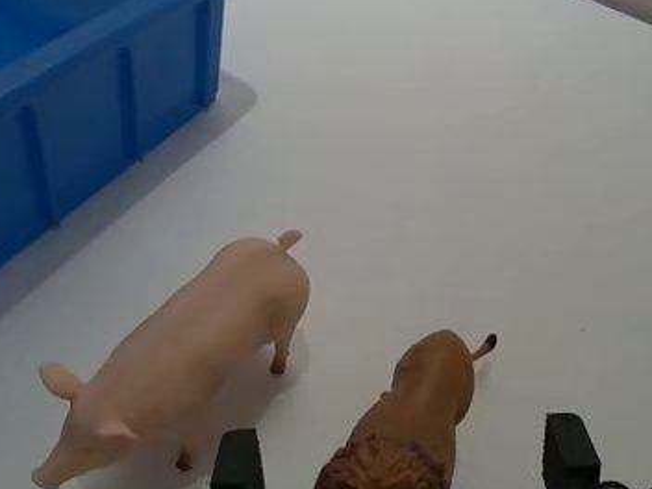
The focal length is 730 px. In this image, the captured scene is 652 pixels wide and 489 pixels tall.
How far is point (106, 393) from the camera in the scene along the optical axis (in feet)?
0.599

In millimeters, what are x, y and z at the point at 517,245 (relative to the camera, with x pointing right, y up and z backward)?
(83, 0, -310)

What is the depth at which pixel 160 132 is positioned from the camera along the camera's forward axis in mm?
314

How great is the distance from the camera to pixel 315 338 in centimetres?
26.0

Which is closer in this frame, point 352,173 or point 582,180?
point 352,173

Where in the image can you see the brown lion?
(423, 397)

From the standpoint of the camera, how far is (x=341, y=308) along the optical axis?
10.69 inches

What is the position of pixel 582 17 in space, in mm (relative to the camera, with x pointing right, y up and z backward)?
(166, 147, -461)

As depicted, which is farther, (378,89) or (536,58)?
(536,58)

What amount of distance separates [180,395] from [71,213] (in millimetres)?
121

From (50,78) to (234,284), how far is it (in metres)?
0.088

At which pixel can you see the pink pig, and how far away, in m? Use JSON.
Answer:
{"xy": [173, 354], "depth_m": 0.192}

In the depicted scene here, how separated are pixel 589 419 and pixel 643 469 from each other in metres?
0.024

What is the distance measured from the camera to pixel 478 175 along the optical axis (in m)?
0.339

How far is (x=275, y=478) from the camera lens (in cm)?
22.1

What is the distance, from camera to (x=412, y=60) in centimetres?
39.9

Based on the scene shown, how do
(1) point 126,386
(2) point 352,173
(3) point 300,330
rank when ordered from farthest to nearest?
(2) point 352,173 > (3) point 300,330 > (1) point 126,386

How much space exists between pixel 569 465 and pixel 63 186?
7.87 inches

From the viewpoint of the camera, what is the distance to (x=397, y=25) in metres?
0.421
